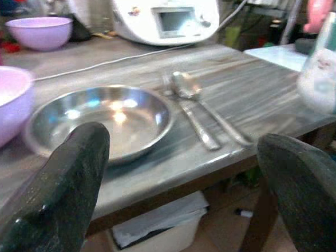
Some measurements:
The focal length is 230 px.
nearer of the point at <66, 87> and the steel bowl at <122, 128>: steel bowl at <122, 128>
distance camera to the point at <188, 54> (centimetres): 58.2
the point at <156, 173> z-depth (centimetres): 23.8
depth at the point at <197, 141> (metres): 0.279
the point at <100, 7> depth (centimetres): 71.4
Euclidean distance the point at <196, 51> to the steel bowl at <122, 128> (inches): 15.6
